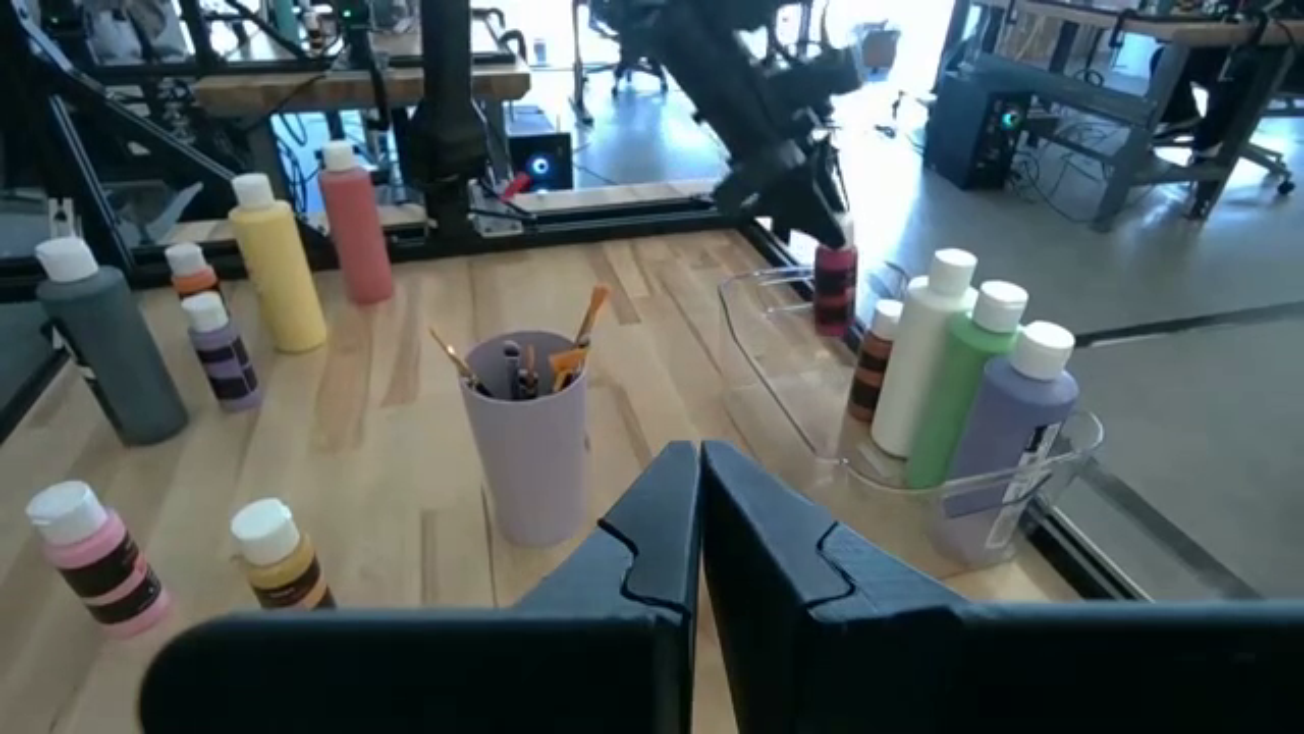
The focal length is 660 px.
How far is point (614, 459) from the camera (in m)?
0.513
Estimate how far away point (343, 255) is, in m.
0.679
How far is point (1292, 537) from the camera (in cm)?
149.7
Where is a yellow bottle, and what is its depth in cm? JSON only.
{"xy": [259, 217], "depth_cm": 55.4}
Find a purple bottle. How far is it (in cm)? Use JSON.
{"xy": [214, 337], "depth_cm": 51.1}
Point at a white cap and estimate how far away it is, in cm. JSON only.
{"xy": [66, 510], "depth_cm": 33.7}
